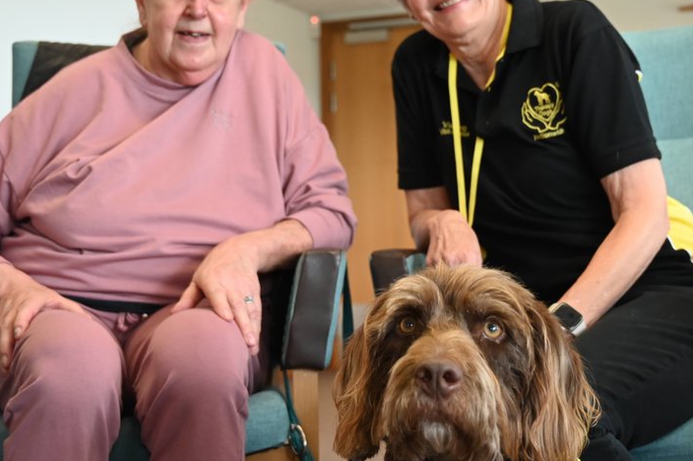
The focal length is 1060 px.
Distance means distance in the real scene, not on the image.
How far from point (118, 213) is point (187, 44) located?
0.36 m

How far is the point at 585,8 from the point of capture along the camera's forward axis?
6.28 feet

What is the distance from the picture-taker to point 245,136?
2.09 metres

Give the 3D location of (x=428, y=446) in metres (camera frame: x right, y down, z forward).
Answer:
(0.09, 0.24, 1.20)

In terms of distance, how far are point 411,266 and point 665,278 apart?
18.4 inches

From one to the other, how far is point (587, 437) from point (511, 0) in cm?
96

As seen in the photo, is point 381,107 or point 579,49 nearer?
point 579,49

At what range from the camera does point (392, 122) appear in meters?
8.66

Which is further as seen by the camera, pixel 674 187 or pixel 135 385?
pixel 674 187

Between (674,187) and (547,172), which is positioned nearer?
(547,172)

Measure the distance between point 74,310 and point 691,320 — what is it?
104 centimetres

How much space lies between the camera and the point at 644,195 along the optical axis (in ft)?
5.80

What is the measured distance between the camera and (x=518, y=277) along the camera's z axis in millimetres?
1921

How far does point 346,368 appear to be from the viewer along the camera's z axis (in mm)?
1383

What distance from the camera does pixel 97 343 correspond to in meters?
1.71

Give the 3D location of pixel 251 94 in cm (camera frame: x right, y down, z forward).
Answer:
(-19, -27, 212)

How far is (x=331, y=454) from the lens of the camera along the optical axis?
4308 millimetres

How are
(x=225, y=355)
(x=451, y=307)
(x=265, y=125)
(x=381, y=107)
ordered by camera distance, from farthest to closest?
(x=381, y=107) → (x=265, y=125) → (x=225, y=355) → (x=451, y=307)

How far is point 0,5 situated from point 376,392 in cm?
286

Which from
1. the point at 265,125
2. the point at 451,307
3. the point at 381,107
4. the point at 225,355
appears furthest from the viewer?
the point at 381,107

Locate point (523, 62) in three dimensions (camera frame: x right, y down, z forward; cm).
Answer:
(33, -31, 196)

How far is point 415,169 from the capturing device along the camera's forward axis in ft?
7.20

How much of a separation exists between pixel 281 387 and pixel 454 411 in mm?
901
